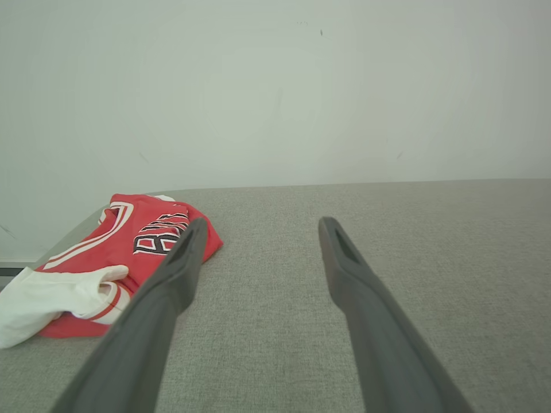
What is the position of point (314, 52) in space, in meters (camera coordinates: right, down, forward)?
(0.078, -0.307, 0.563)

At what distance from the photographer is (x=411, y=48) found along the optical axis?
0.56m

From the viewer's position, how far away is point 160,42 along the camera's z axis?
55.1 centimetres

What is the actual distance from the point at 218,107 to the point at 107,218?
14.26 inches

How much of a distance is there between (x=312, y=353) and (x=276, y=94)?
1.715 feet

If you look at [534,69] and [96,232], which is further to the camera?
[534,69]

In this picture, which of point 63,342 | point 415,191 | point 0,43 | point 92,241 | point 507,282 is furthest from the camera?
point 0,43

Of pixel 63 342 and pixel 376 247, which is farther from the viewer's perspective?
pixel 376 247

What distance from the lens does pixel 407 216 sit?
364 mm

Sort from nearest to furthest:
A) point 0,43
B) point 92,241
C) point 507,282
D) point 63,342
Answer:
point 63,342 → point 507,282 → point 92,241 → point 0,43

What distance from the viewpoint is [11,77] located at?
56.8 centimetres

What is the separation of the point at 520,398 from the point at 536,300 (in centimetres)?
10.2

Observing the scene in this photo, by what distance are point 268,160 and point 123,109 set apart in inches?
13.61

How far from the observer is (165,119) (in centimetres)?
61.1

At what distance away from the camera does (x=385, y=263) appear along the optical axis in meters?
0.28

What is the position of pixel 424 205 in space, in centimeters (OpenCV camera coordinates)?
(20.7, -0.1, 39.0)

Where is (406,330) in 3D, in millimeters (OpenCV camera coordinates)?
(31, 29, 64)

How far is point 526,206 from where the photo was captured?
1.252 feet

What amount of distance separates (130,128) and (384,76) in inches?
22.15

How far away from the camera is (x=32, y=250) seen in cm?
75.2

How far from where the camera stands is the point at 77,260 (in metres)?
0.28

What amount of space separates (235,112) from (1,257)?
2.776 feet

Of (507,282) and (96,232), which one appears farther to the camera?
(96,232)
